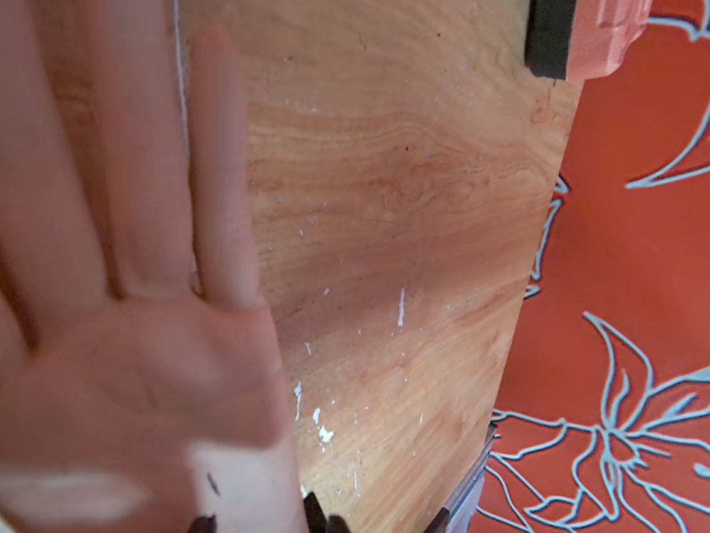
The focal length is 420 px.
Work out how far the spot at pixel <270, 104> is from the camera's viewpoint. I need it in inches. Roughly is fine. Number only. 6
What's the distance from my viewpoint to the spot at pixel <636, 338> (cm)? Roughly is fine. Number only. 66
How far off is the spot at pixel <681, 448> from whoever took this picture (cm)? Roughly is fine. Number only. 65
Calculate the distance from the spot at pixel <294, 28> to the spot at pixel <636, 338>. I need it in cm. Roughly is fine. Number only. 67
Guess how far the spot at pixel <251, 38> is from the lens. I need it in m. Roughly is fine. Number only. 0.13
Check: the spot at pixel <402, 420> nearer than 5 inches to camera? nope
